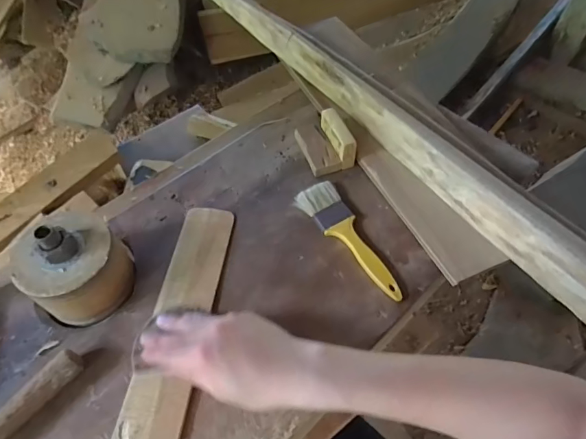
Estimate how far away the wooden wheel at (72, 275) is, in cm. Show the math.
Edge pixels: (31, 226), (115, 310)
Actual span ≈ 12.8 cm
Span in pixels = √((115 − 31)² + (310 − 226)²) = 119 px
Focal length ≈ 420 px
Depth = focal length × actual span ÷ span in pixels = 420 × 12.8 ÷ 119 = 45.2 cm
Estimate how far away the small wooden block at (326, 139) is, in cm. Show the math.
Edge pixels: (322, 110), (351, 167)
Actual span ≈ 8.8 cm
Span in pixels = √((351 − 322)² + (167 − 110)²) = 64 px
Depth = focal length × actual span ÷ span in pixels = 420 × 8.8 ÷ 64 = 57.8 cm
